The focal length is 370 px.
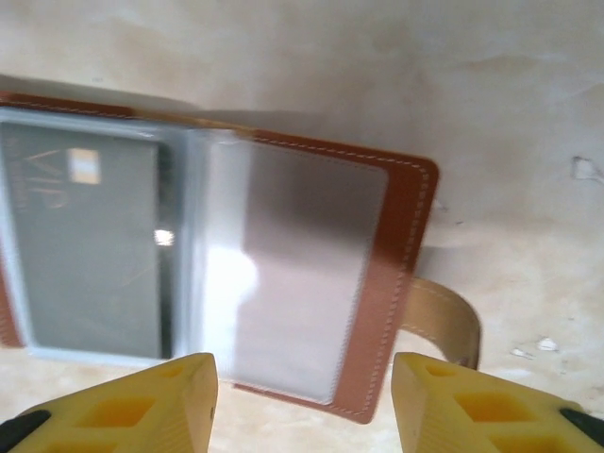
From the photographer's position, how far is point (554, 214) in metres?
0.132

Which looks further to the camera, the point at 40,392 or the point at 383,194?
the point at 40,392

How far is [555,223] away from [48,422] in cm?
15.5

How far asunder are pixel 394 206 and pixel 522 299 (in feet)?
0.242

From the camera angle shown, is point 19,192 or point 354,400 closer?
point 19,192

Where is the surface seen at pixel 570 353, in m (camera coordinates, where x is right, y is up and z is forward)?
(0.112, -0.051, 0.153)

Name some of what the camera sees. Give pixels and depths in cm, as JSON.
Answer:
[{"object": "dark credit card", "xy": [86, 245], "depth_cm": 12.7}]

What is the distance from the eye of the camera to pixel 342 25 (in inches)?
4.42

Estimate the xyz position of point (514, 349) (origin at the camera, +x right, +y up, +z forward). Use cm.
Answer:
(8.9, -5.0, 15.3)

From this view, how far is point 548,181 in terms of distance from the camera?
127mm

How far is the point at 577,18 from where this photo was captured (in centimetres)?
10.9

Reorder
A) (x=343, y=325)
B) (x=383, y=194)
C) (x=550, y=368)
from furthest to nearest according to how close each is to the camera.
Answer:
(x=550, y=368)
(x=343, y=325)
(x=383, y=194)

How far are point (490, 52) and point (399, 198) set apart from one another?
5.3 cm

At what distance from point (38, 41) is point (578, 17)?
167 mm

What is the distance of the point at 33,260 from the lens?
0.130 meters

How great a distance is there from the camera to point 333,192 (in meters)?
0.117

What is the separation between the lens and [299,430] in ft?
0.572

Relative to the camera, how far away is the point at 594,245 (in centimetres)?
13.5
